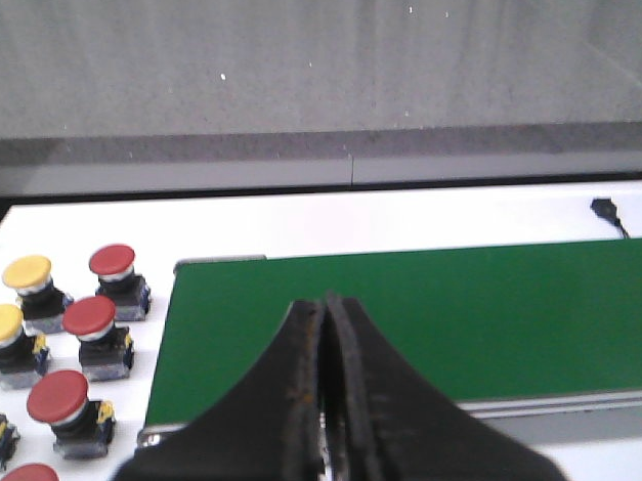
Prompt: Depth ordering question: the point at [506, 336] in front of the point at [452, 217] relative to the camera?
Response: Yes

Prompt: Figure out whether the point at [120, 310] or the point at [614, 302] is nearer the camera.
Response: The point at [614, 302]

Prompt: I want to know how far the point at [501, 97] is from the camera. Use centimetres.
Response: 61.0 centimeters

Prompt: Where along the depth axis is the point at [573, 180], counting from the camera, in centimetres?
Response: 64.7 centimeters

Prompt: How far would I have to move to get from the point at [313, 84] to the point at [120, 310] in a straight line, in centimetres?
Response: 32.9 centimeters

Prompt: Need depth of the point at [313, 84] from the camera. Use centimetres.
Response: 58.9 centimeters

Prompt: how far the point at [614, 302] from the point at [452, 217]
Use centimetres.
Response: 21.7 centimeters

